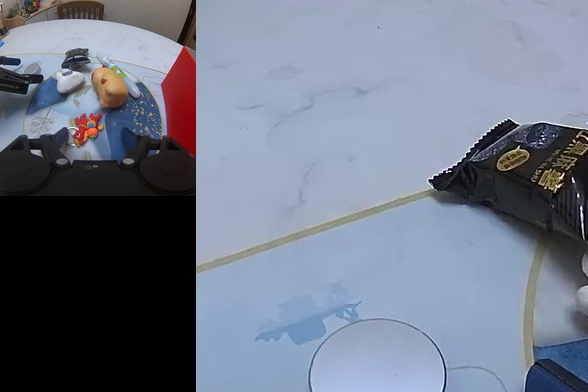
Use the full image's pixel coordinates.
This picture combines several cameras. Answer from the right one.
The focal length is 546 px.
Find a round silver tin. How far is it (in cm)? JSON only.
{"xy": [378, 385], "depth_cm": 14.9}
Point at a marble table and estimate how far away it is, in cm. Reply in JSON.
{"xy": [212, 70], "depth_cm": 31.4}
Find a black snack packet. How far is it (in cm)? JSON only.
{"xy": [546, 180], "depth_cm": 18.3}
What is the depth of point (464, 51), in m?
0.315
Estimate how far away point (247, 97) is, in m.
0.288
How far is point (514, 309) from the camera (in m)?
0.179
